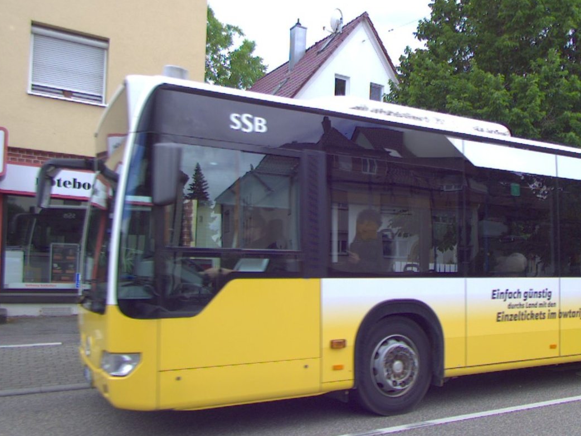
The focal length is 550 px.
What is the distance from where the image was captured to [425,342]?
5.39 m

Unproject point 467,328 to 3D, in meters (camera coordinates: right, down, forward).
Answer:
(1.89, 1.13, 5.69)

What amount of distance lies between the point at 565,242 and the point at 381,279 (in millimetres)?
5056

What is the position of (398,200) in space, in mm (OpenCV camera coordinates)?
(1638, -255, 8224)

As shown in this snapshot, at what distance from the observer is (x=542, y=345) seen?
6.14 metres

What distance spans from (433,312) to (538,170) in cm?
228

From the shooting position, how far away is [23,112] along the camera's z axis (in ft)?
37.1

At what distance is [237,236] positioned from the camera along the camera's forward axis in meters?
4.54

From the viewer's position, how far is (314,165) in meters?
4.99

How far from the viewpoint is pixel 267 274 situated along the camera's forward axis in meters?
4.90

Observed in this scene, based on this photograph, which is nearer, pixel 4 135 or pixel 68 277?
pixel 4 135

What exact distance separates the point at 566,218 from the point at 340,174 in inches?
261

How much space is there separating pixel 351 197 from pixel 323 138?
61 cm

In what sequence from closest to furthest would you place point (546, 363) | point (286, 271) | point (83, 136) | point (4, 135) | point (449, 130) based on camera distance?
1. point (286, 271)
2. point (449, 130)
3. point (546, 363)
4. point (4, 135)
5. point (83, 136)

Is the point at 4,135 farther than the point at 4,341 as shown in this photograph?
Yes

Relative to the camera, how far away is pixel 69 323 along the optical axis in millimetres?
10803

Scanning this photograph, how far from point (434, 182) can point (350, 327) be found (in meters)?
3.61

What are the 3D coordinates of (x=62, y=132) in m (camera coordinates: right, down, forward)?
(-4.60, -1.64, 11.60)

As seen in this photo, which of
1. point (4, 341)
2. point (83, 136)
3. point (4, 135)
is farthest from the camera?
point (83, 136)

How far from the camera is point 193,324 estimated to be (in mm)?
4600

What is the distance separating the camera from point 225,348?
4437mm

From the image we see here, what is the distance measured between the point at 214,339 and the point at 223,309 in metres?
0.24

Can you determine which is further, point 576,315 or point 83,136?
point 83,136
